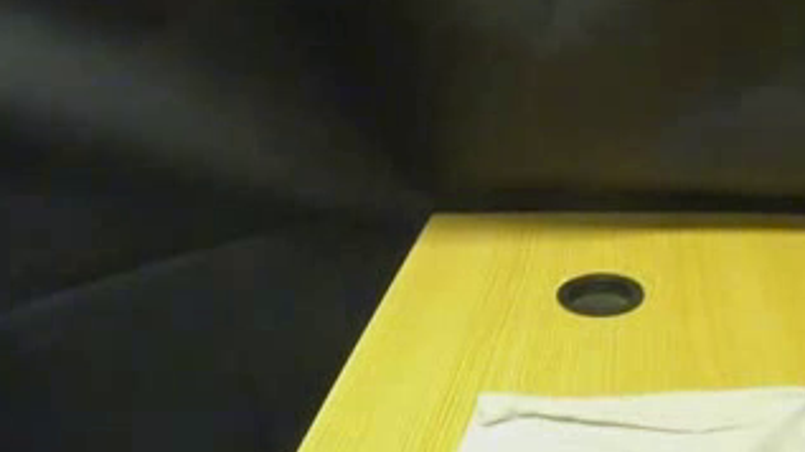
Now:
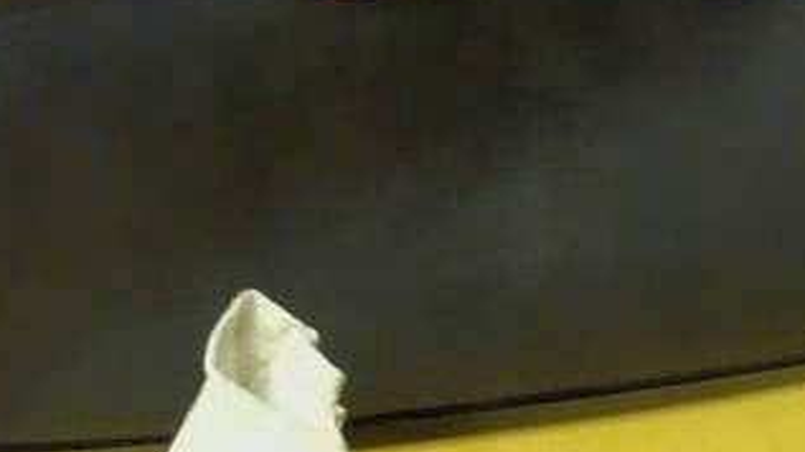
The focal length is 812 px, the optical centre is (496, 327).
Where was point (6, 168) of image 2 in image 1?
out of view
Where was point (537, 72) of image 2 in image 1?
out of view
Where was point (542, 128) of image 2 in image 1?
out of view
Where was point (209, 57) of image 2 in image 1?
out of view
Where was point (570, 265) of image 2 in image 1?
out of view
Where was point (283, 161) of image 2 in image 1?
out of view
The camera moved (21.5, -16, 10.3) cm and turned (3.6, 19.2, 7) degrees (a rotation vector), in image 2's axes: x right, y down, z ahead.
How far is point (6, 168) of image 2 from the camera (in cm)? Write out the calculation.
Same point in image 1: out of view, so can't triangulate
Depth ≈ 34.3 cm
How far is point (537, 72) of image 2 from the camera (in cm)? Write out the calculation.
Same point in image 1: out of view, so can't triangulate
Depth ≈ 41.0 cm
